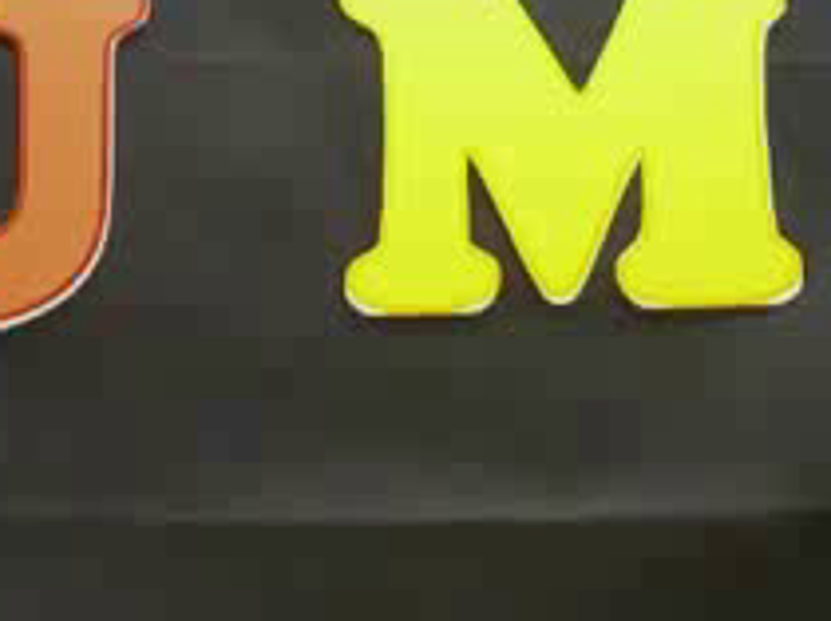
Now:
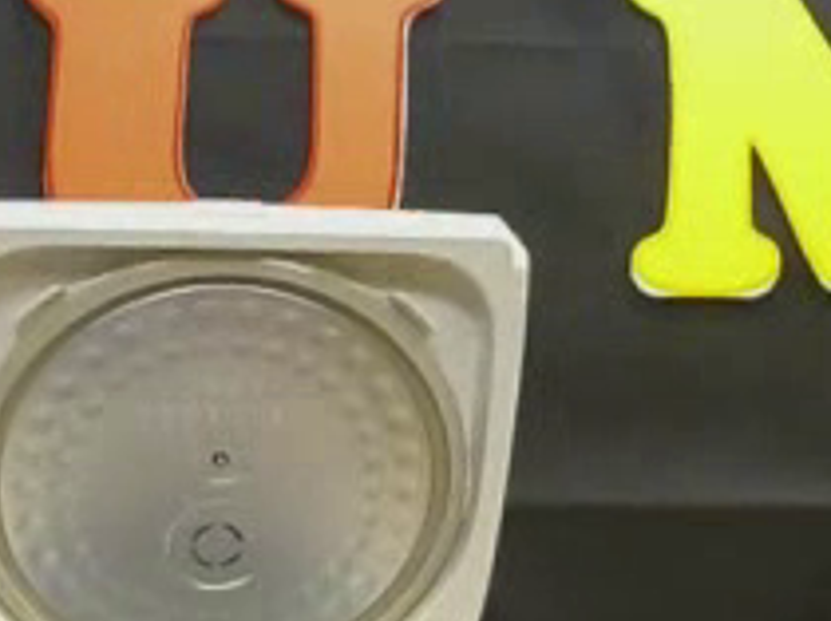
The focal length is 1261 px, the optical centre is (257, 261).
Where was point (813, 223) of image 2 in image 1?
[534, 235]
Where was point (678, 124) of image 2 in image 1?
[393, 138]
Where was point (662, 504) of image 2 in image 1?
[385, 521]
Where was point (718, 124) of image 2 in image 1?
[434, 137]
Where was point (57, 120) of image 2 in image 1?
out of view
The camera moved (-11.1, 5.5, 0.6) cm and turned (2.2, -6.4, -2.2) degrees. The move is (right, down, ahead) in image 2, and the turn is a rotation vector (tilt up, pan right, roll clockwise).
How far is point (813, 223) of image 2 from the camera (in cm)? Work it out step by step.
Same point in image 1: (534, 235)
Lens distortion: too large to triangulate
Depth by eye ≈ 86.6 cm
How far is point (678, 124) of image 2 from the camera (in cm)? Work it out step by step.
Same point in image 1: (393, 138)
Lens distortion: too large to triangulate
Depth by eye ≈ 88.6 cm
